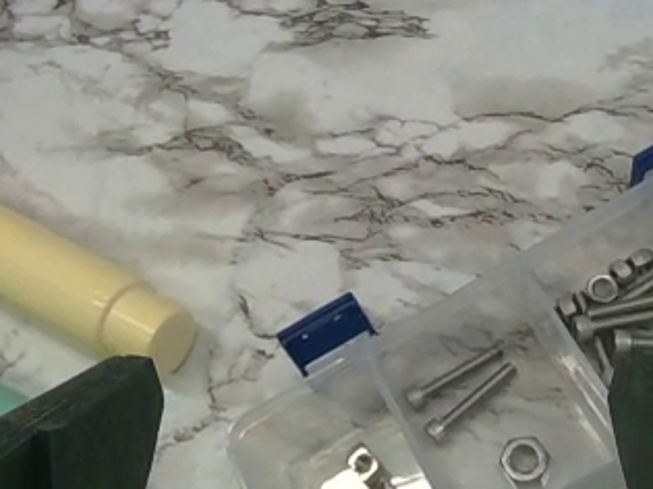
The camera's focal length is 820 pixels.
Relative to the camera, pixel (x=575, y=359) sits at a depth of 0.25 m.
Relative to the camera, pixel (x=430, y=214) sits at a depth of 0.30 m.
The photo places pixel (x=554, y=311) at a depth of 0.25 m.
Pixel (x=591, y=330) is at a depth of 0.25 m.
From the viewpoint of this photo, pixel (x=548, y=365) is 0.25 m away.
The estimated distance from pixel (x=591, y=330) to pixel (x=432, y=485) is 0.07 m.
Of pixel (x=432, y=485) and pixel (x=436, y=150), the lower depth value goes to pixel (x=432, y=485).
